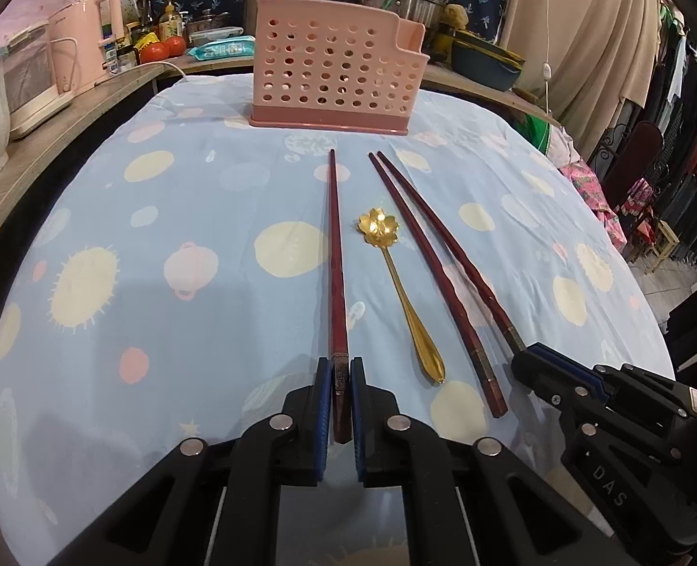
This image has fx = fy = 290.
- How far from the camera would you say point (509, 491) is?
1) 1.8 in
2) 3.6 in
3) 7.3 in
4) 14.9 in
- 1)
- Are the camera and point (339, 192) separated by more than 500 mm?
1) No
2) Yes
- 1)
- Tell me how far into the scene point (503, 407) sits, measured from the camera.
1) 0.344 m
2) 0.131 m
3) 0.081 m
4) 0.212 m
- 2)
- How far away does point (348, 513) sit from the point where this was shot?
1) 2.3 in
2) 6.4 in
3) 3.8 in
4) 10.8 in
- 3)
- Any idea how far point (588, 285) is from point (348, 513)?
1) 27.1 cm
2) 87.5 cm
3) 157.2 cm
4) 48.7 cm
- 1)
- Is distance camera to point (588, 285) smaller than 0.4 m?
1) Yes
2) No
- 1)
